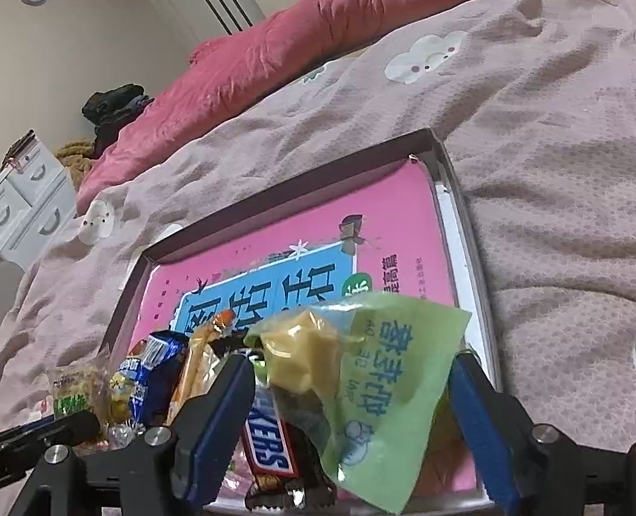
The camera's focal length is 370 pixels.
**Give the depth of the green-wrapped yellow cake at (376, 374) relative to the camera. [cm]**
The z-distance from the camera to the green-wrapped yellow cake at (376, 374) is 12.8 cm.

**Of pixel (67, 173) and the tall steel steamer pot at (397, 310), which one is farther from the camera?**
I don't see any tall steel steamer pot in this image.

